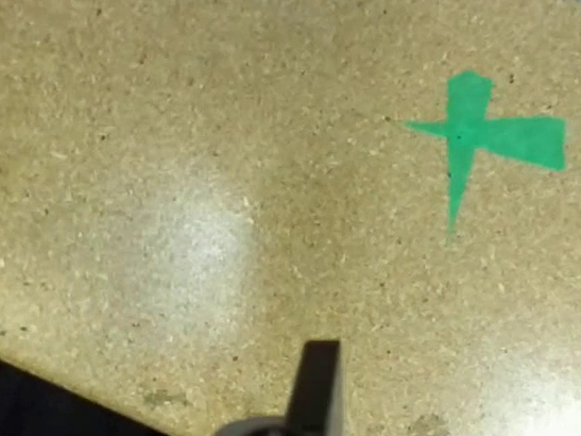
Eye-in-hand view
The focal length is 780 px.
- the spot at <279, 217> depth (from camera): 34.3 cm
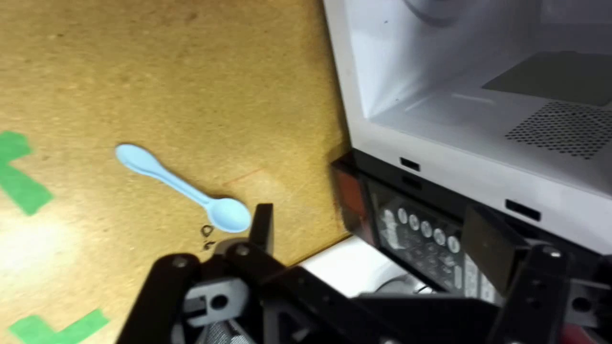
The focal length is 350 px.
- the spot at <128, 142> depth (from camera): 27.8 cm
